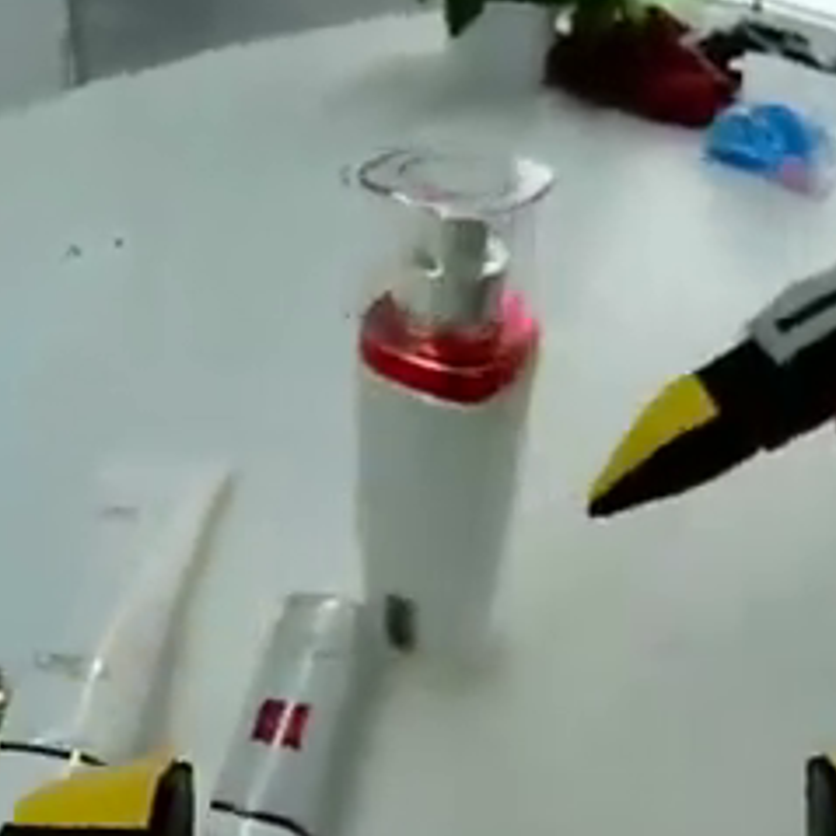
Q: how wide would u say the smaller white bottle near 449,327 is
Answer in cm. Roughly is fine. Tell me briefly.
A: The width across the smaller white bottle near 449,327 works out to 4 cm.
